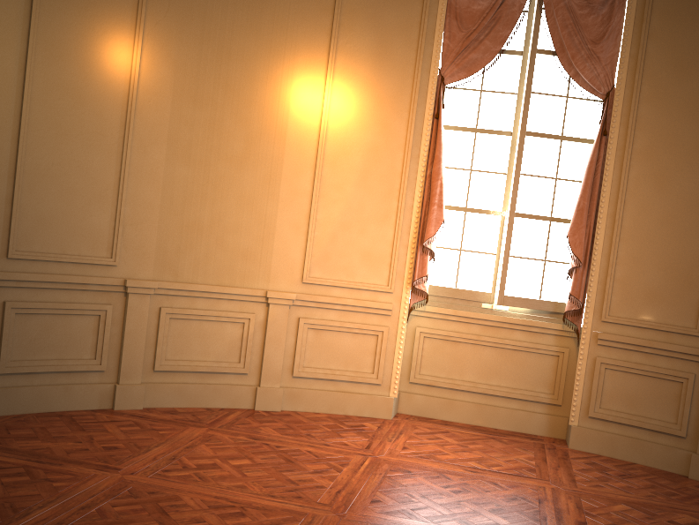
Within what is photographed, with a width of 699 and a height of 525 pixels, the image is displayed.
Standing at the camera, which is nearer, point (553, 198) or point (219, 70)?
point (219, 70)

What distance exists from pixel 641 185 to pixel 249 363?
3.12 metres

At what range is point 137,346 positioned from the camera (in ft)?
17.7

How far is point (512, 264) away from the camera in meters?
5.96

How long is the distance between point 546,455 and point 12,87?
13.7 feet

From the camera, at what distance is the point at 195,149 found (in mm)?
5523

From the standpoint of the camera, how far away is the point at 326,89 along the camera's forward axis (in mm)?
5801

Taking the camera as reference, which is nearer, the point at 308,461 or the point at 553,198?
the point at 308,461

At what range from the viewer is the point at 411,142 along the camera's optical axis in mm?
5897

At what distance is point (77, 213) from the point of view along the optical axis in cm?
511

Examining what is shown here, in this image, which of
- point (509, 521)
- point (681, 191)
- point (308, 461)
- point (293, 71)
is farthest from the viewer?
point (293, 71)

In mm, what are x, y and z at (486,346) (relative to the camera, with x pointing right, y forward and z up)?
(1077, 6105, -660)

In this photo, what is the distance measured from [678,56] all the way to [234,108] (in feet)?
10.3

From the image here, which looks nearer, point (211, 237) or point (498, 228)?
point (211, 237)

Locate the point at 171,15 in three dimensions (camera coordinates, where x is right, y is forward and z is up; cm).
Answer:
(-119, 536, 165)

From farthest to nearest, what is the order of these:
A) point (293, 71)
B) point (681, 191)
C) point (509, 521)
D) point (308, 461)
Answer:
point (293, 71)
point (681, 191)
point (308, 461)
point (509, 521)

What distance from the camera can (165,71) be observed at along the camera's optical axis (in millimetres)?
5369

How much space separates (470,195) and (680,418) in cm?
226

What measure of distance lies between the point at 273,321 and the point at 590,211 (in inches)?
96.7

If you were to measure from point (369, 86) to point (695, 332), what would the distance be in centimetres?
293

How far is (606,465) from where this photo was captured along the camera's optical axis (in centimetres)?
531

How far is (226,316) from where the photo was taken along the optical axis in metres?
5.68

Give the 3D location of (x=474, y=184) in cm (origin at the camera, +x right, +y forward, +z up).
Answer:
(98, 611, 61)
